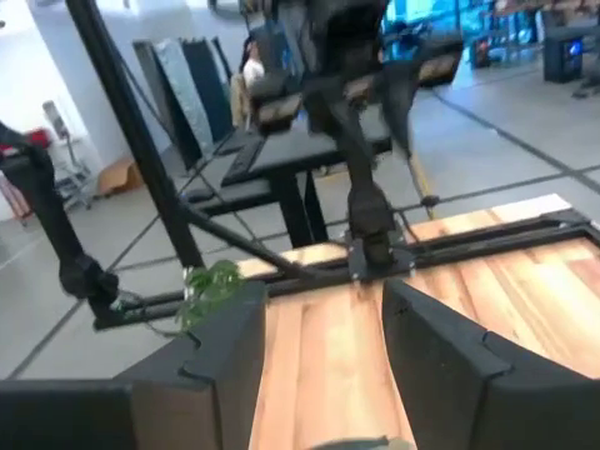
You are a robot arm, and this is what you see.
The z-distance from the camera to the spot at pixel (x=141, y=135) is 0.71 m.
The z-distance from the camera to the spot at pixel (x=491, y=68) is 5.98 m.
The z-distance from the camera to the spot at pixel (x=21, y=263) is 4.11 m.
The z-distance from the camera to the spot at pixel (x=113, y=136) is 5.67 m.
